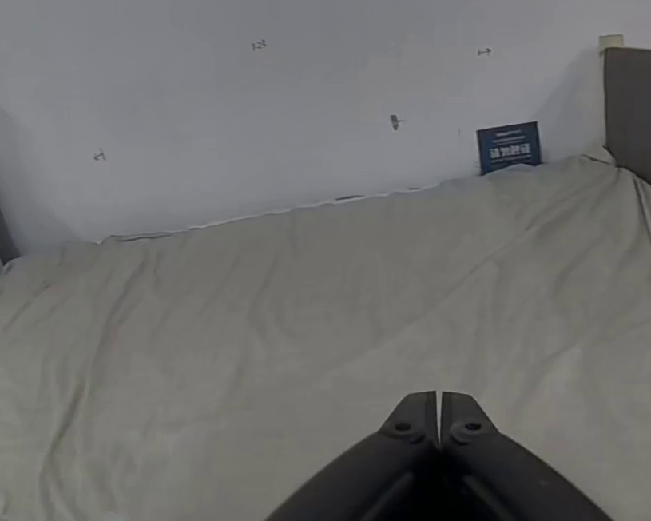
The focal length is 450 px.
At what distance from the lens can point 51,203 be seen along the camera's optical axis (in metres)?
1.536

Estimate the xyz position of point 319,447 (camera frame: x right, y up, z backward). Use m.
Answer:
(-0.015, -0.207, -0.487)

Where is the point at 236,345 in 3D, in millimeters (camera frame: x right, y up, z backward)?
(-141, -132, -703)

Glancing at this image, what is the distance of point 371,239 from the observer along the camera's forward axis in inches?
36.99

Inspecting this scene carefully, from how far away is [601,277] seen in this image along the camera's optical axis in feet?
1.867

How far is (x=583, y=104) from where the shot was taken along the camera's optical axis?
3.512 ft

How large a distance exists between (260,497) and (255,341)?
0.930 feet

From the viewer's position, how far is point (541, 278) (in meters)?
0.619

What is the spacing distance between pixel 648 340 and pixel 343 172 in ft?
3.209

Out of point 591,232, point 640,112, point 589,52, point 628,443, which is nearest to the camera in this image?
point 628,443

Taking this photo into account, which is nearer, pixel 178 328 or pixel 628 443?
pixel 628 443

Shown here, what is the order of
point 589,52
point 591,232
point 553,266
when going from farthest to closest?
point 589,52 → point 591,232 → point 553,266

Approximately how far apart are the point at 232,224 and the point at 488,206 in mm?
691

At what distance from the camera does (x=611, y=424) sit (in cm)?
37.6

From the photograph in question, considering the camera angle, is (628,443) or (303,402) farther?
(303,402)

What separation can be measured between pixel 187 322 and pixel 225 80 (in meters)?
0.748

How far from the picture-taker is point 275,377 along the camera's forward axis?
0.610m

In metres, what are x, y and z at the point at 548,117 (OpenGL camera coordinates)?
(0.612, 0.398, -1.108)

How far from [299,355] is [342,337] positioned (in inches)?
2.62

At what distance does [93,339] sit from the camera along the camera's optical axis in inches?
32.07

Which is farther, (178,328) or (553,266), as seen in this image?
(178,328)

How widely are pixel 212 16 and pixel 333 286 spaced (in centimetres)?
87.6

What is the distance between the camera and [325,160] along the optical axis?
128.0 cm
